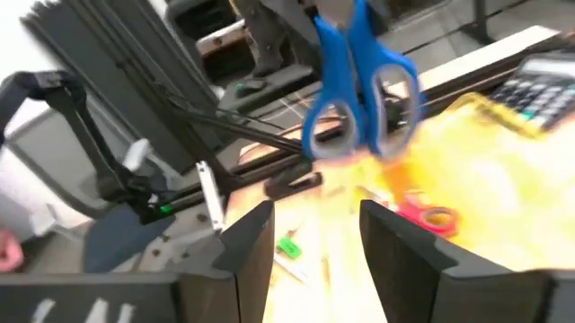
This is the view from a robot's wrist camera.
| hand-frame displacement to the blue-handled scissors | right: 1in, then up: 2in, then forward: 3in |
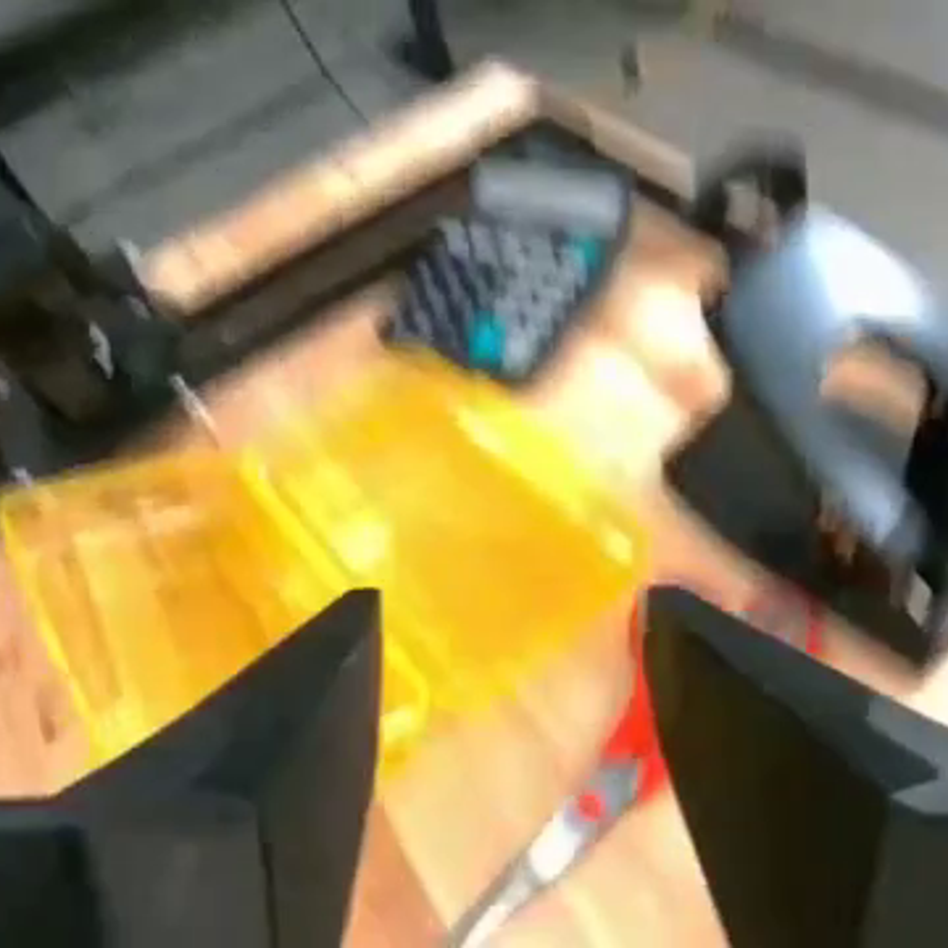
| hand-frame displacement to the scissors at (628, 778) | right: 2in, then down: 7in, then forward: 7in |
